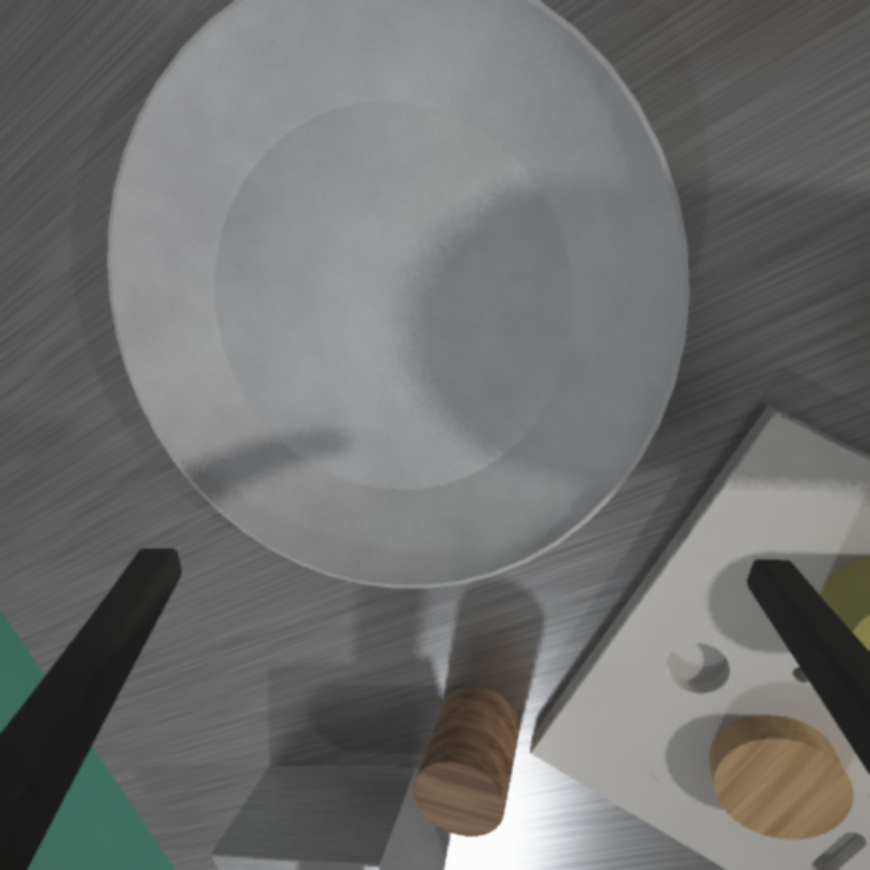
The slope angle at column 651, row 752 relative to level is 0°.
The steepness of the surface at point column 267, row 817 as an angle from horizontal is 90°.
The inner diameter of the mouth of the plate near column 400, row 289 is 18 cm.
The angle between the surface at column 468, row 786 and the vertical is 90°.
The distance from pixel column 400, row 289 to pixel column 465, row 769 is 16 cm.
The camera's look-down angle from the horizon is 67°.
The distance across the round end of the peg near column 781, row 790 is 4 cm.
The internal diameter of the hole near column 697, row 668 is 2 cm.
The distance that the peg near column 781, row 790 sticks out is 1 cm.
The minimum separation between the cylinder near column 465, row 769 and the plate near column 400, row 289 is 5 cm.
